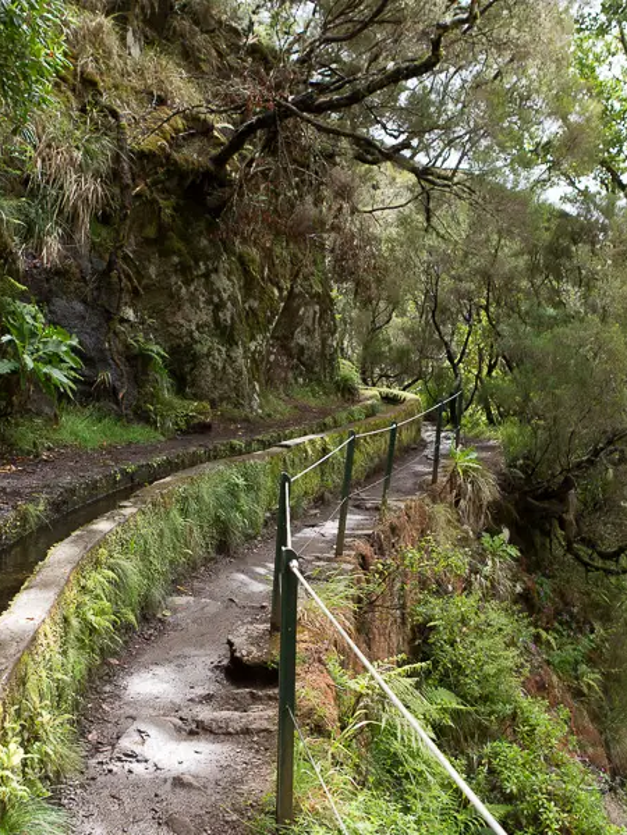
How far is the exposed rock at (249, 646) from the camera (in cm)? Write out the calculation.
Endpoints: (228, 648), (275, 648)
Real span: about 28.3 cm
Span in the image = 275 - 228 = 47 px
Focal length: about 700 px
Depth = focal length * real span / span in the image = 700 * 28.3 / 47 = 421.5 cm
